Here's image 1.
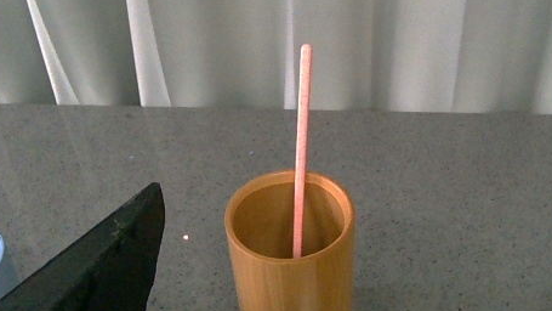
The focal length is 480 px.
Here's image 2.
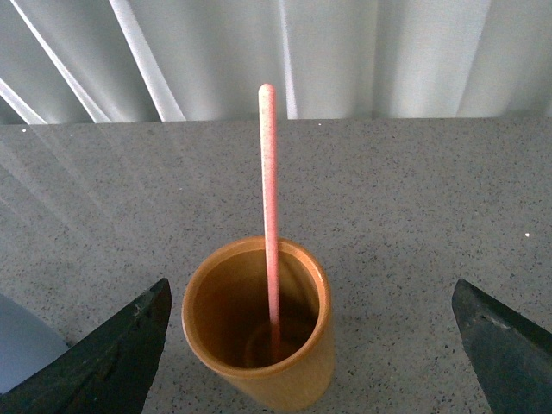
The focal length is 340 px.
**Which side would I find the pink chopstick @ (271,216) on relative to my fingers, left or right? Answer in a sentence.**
I'd say left.

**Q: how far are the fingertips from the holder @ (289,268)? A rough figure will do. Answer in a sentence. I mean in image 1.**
Distance is 0.20 m.

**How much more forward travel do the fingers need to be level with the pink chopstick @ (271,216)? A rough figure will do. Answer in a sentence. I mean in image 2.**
That'd be 0.09 m.

